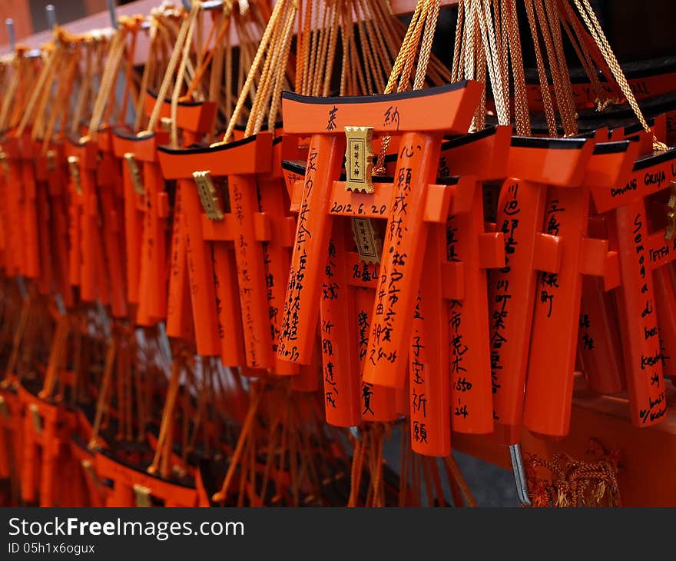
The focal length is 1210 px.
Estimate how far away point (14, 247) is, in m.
1.151
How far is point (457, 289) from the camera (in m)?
0.646
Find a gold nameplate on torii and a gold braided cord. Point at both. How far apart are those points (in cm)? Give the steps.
Gold nameplate on torii: pixel (359, 159), depth ≈ 64.2 cm
Gold braided cord: pixel (170, 72), depth ≈ 89.4 cm
Difference in the image plane ≈ 16.2 cm
Depth difference = 89.4 - 64.2 = 25.2 cm
Total distance = √(difference in the image plane² + depth difference²) = √(16.2² + 25.2²) = 30.0 cm
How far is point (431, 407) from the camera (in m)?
0.662
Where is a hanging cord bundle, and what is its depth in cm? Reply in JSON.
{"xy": [112, 73], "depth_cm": 101.8}
